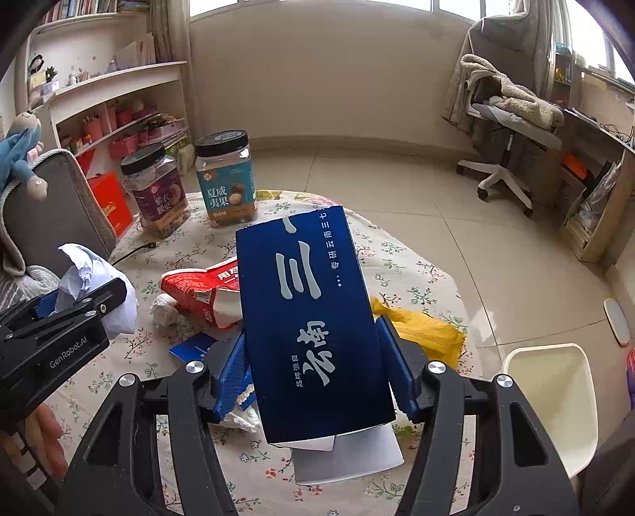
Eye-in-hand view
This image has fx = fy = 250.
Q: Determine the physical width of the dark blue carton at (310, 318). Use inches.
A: about 2 inches
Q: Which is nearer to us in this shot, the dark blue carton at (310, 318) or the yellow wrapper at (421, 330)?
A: the dark blue carton
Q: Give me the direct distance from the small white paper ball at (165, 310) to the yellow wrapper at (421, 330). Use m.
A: about 0.30 meters
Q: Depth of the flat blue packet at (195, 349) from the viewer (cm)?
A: about 22 centimeters
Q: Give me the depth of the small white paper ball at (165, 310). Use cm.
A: about 26 centimeters
